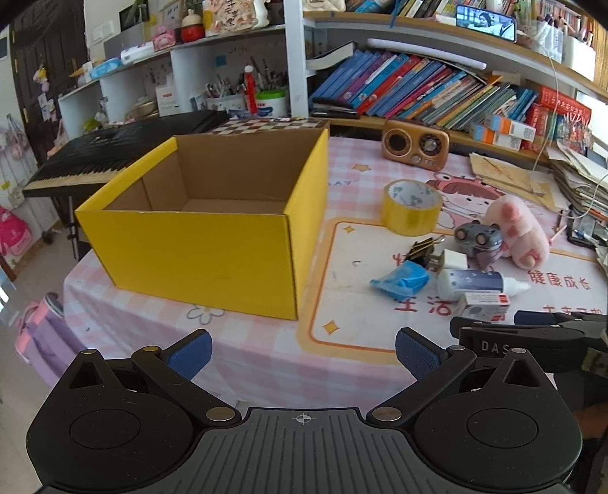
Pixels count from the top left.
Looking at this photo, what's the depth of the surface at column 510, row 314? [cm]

Approx. 25.1 centimeters

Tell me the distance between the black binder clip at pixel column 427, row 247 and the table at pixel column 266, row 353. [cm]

Approx. 21.4 centimeters

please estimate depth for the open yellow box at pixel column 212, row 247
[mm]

Approx. 215 millimeters

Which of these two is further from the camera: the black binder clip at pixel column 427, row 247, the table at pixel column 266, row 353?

The black binder clip

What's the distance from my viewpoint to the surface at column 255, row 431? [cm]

Approx. 5.4 centimeters

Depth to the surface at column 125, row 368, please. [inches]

Approx. 3.2 inches

